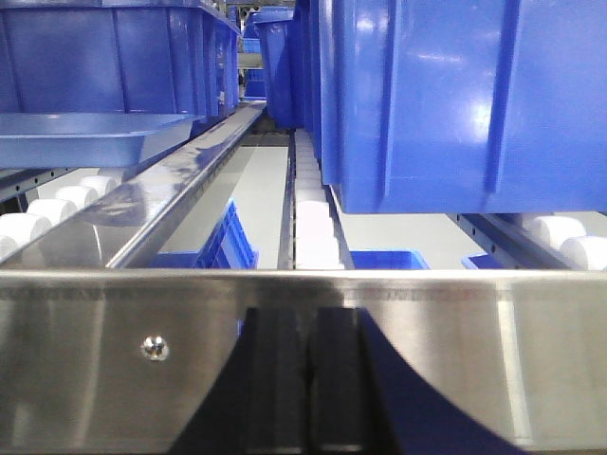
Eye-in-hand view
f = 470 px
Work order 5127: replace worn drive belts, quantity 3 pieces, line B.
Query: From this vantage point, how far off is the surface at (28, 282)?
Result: approx. 0.163 m
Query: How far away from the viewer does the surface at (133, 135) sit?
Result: approx. 0.379 m
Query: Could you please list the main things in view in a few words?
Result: Blue bins, white rollers and metal rails
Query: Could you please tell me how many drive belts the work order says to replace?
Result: The work order says to replace 3 drive belts.
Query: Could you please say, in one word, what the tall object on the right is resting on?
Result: Rollers
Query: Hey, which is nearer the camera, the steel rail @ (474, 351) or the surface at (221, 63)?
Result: the steel rail @ (474, 351)
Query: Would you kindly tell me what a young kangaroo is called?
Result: A young kangaroo is called a joey.
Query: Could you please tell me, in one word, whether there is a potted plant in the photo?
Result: No
